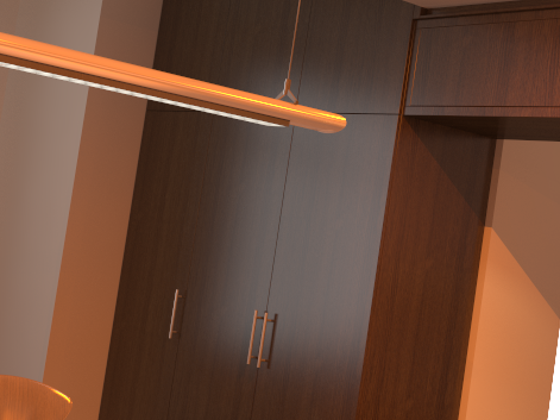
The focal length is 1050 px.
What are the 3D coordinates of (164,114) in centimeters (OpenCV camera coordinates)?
(-64, -53, 580)

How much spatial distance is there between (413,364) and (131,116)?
86.9 inches

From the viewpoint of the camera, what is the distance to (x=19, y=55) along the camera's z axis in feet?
6.59

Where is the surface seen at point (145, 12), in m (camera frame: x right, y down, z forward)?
(-0.76, -1.12, 5.89)

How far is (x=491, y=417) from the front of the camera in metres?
4.98

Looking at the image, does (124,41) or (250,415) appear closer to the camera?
(250,415)

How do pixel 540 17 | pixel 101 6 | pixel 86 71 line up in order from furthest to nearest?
1. pixel 101 6
2. pixel 540 17
3. pixel 86 71

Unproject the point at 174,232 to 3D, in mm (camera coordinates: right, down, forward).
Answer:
(-562, 120, 5592)

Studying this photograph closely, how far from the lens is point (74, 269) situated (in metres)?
5.74

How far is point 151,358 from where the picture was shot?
18.4ft

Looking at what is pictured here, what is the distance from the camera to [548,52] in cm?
399

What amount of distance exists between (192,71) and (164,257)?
1.01m

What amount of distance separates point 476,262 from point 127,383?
80.0 inches

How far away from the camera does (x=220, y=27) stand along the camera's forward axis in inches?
217

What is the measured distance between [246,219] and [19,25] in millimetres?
2299

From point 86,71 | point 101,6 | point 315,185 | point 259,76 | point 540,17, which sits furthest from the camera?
point 101,6

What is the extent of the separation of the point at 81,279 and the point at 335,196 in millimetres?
1765

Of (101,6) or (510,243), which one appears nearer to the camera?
(510,243)

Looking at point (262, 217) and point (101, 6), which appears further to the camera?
point (101, 6)

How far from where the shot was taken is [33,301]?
19.2 ft

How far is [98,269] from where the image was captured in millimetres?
5837

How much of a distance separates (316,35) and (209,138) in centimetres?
87

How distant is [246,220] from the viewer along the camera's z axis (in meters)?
5.15
